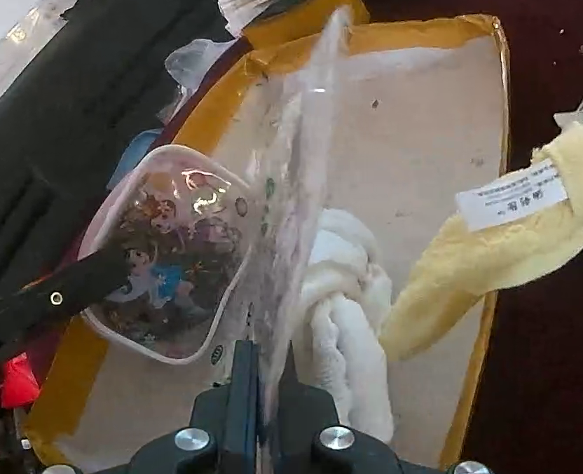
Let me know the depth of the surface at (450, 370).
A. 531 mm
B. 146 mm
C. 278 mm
B.

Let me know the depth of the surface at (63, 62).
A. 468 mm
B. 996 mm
B.

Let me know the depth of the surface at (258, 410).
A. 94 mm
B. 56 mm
A.

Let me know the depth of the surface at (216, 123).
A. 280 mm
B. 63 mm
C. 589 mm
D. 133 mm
A.

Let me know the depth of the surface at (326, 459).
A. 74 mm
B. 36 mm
A.

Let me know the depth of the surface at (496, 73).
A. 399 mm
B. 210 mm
B.

